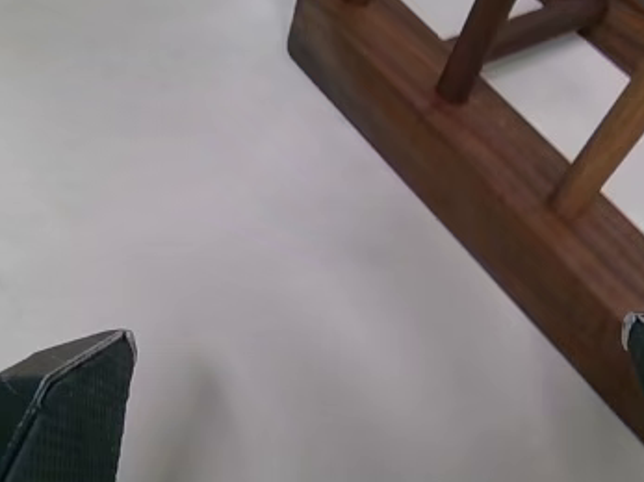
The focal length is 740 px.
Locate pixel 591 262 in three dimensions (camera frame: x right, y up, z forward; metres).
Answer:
(0.054, -0.004, 0.149)

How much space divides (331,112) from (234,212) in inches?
1.73

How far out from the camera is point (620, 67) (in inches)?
8.93

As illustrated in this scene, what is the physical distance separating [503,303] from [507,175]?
0.03 metres

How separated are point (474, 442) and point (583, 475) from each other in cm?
2.2

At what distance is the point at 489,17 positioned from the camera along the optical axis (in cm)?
15.7

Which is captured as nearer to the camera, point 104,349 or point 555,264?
point 104,349

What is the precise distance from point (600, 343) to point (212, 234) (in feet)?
0.27

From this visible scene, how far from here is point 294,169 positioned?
17.3 centimetres

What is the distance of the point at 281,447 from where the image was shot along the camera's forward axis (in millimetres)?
126

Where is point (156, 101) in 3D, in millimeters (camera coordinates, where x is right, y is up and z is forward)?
(-39, 33, 176)

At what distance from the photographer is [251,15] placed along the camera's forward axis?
0.20 m

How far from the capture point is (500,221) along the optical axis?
0.514ft

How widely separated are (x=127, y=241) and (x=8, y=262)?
0.075 ft

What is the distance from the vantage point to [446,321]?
154 mm

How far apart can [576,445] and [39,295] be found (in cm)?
10.7

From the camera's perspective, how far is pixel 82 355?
8.5 cm

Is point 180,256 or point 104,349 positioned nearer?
point 104,349

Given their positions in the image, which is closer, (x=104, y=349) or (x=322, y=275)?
(x=104, y=349)

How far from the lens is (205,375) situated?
132 mm

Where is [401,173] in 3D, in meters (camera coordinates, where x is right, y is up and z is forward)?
(0.019, 0.016, 0.175)
